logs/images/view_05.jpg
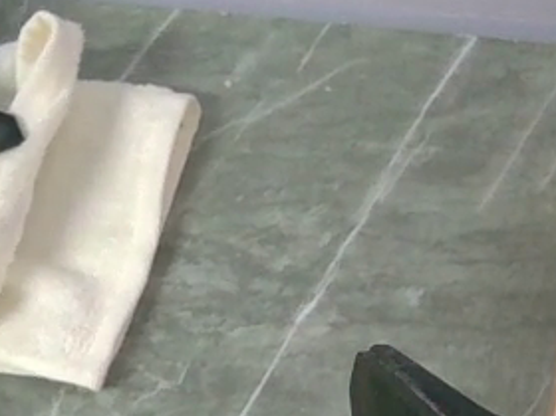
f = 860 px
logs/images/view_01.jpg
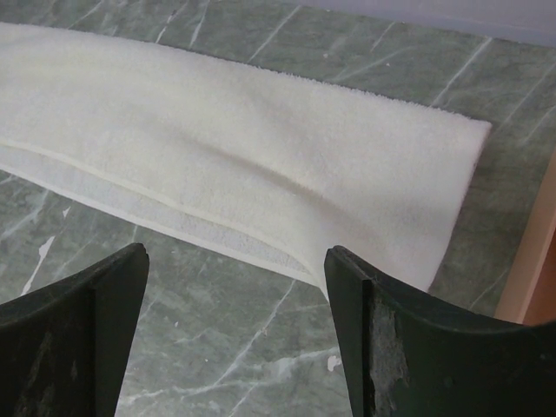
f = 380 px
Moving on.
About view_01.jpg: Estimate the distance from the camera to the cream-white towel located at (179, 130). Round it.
Approximately 0.31 m.

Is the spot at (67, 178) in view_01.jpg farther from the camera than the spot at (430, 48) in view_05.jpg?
No.

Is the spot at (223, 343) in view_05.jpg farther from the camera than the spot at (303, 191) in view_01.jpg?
Yes.

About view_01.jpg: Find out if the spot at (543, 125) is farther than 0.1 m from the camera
Yes.

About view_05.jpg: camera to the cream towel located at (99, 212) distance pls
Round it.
Approximately 0.39 m.

